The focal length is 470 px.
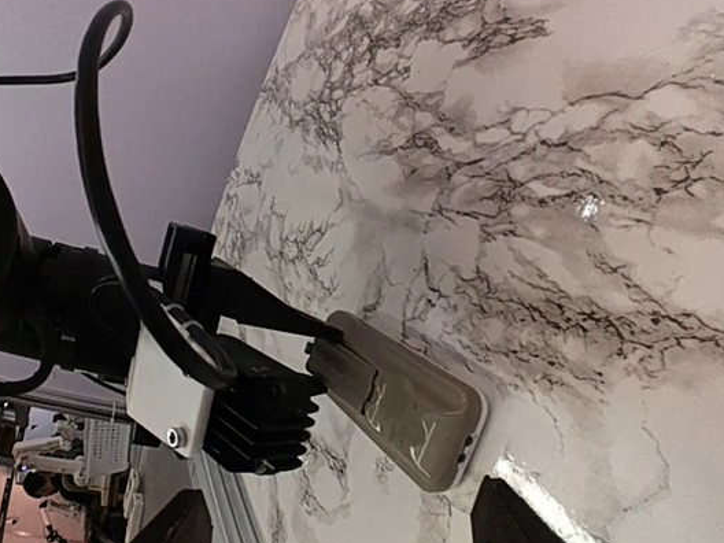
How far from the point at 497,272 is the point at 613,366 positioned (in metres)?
0.072

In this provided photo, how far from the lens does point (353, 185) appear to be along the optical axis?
0.338 meters

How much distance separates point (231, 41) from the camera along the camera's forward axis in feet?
2.241

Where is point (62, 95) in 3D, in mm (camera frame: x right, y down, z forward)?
(-459, -275, 593)

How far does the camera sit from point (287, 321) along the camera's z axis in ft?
0.720

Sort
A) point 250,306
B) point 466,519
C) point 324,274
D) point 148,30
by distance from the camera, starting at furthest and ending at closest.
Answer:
point 148,30 → point 324,274 → point 250,306 → point 466,519

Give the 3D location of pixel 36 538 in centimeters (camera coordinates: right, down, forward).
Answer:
(-253.6, 212.6, 268.9)

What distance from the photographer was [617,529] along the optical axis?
0.124 metres

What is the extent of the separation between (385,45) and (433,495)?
1.040ft

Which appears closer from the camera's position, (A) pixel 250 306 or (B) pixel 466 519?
(B) pixel 466 519

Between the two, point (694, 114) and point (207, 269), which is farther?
point (207, 269)

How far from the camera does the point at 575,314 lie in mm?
164

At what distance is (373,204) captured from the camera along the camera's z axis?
308mm

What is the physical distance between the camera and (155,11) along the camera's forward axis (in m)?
0.618

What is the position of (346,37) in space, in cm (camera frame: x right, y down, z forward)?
(-1.3, -22.8, 42.4)

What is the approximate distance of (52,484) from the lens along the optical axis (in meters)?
2.696

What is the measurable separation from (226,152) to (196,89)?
0.383 feet

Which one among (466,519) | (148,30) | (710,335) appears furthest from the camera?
(148,30)

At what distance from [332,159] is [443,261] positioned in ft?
0.585

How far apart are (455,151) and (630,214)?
0.114 meters

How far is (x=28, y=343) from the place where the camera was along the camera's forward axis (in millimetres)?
164

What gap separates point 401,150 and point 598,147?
145 mm
